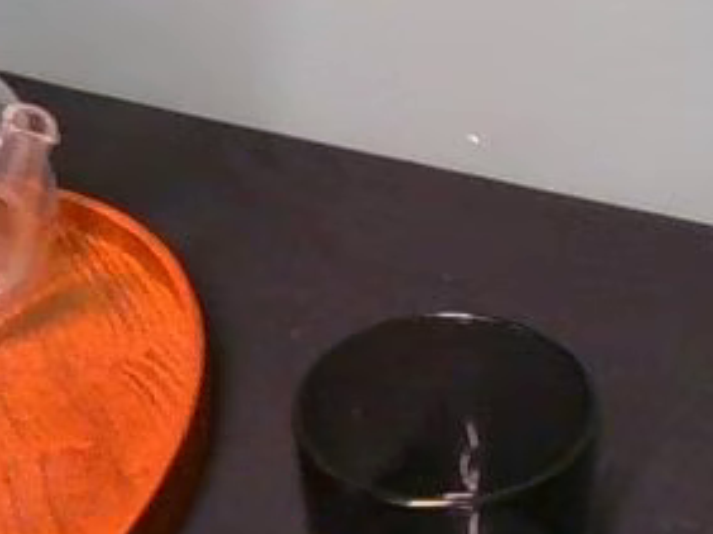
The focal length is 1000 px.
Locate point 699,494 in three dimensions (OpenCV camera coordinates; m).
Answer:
(0.094, 0.063, 0.266)

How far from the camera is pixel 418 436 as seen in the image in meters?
0.260

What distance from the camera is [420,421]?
25.8 cm

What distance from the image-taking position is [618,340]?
0.331 meters

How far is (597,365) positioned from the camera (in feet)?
1.049

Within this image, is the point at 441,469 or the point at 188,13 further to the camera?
the point at 188,13

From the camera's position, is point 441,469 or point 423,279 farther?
point 423,279

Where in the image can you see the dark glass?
[453, 492]

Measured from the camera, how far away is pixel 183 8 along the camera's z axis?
516mm

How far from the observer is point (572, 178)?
0.425 metres

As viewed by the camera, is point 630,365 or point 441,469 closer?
point 441,469

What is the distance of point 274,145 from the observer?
0.501 meters

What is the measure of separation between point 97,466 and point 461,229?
181mm

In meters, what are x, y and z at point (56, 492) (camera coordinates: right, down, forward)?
(-0.084, 0.064, 0.285)

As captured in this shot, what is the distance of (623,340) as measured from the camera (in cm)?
33.1

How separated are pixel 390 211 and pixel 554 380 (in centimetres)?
20.1

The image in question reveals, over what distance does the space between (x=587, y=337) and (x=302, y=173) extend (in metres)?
0.184

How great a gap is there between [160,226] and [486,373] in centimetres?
22.5
